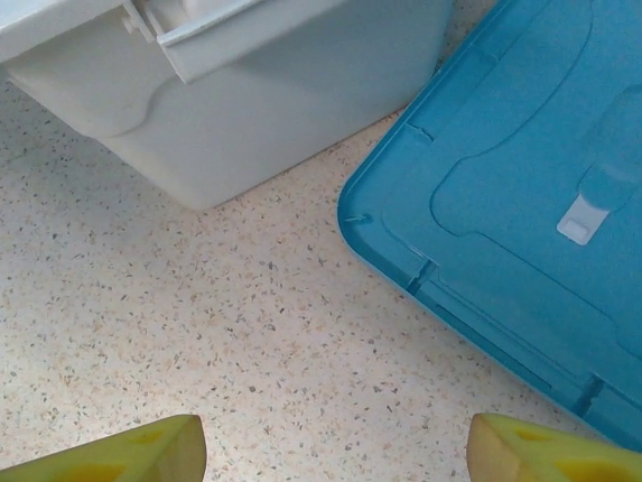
Query: If the robot turns its camera a little to the left, does the bin at pixel [211, 94] move toward the middle of the view?
Result: yes
Query: Would rotating the camera to the right push the blue lid at pixel [520, 201] further from the centre of view?
Result: no
Query: If this image were spun half a turn, would the gripper appear right of the blue lid at pixel [520, 201]?
Result: yes
